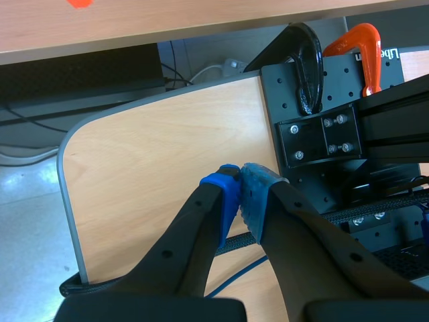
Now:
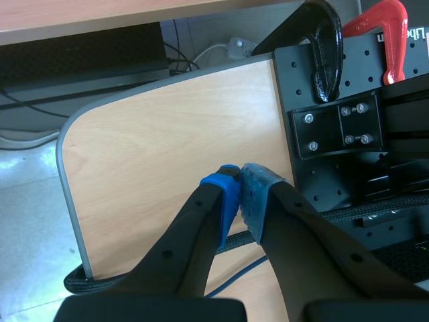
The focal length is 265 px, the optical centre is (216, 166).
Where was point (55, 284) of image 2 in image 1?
[48, 302]
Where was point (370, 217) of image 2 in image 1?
[355, 223]
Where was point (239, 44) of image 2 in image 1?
[234, 65]
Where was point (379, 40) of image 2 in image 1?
[357, 59]
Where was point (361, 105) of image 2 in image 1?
[341, 116]
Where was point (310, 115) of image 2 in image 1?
[295, 127]
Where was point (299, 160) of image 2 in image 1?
[287, 169]
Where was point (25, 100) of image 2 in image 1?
[28, 115]
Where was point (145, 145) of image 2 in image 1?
[141, 154]
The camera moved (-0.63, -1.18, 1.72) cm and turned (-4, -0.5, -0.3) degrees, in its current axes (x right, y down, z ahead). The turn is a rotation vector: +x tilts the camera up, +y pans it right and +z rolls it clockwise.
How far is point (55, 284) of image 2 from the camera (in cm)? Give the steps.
Match in image 1: (48, 302)
Lens distortion: small
Without the rotation = (48, 302) rotated by (4, 0.5, 0.3) degrees = (56, 278)
Parallax in y = 278 - 284 = -6 px, too small to triangulate
Depth ≈ 99.5 cm
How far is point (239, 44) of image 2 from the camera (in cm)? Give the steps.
Match in image 1: (234, 65)
Lens distortion: small
Without the rotation = (234, 65) rotated by (4, 0.5, 0.3) degrees = (237, 43)
Parallax in x = 237 - 239 = -2 px, too small to triangulate
Depth ≈ 101.6 cm
